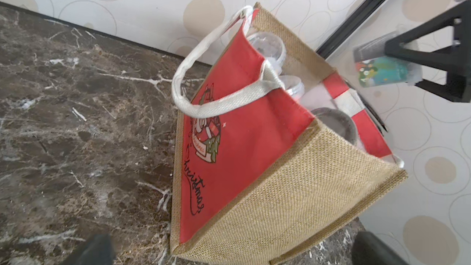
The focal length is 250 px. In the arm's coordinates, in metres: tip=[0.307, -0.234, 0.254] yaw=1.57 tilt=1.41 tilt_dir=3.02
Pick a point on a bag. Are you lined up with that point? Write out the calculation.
Bag: at (272, 179)
Going straight down, the gripper lands: below the picture
Offset right in the picture ≈ 0.093 m
Offset up in the picture ≈ 0.105 m
Picture right, in the arm's axes = (cos(yaw), sin(yaw)) = (cos(1.57), sin(1.57)) = (0.001, 1.000)
Picture up, in the arm's axes = (-sin(yaw), cos(yaw)) = (-1.000, 0.001)
Move = offset right × picture right + offset up × picture up = 0.093 × (0.001, 1.000) + 0.105 × (-1.000, 0.001) = (-0.105, 0.093) m
Target = tip + move = (0.307, -0.234) + (-0.105, 0.093) = (0.202, -0.141) m
Distance to move = √((-0.105)² + 0.093²) = 0.140 m
Lined up (within 0.02 m)? 0.140 ≥ 0.02, so no
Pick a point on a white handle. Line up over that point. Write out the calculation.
White handle: at (269, 82)
Going straight down, the gripper lands: below the picture
Offset right in the picture ≈ 0.045 m
Offset up in the picture ≈ 0.151 m
Picture right, in the arm's axes = (cos(yaw), sin(yaw)) = (cos(1.57), sin(1.57)) = (0.001, 1.000)
Picture up, in the arm's axes = (-sin(yaw), cos(yaw)) = (-1.000, 0.001)
Move = offset right × picture right + offset up × picture up = 0.045 × (0.001, 1.000) + 0.151 × (-1.000, 0.001) = (-0.151, 0.045) m
Target = tip + move = (0.307, -0.234) + (-0.151, 0.045) = (0.156, -0.189) m
Distance to move = √((-0.151)² + 0.045²) = 0.158 m
Lined up before the move (within 0.02 m)? 0.158 ≥ 0.02, so no
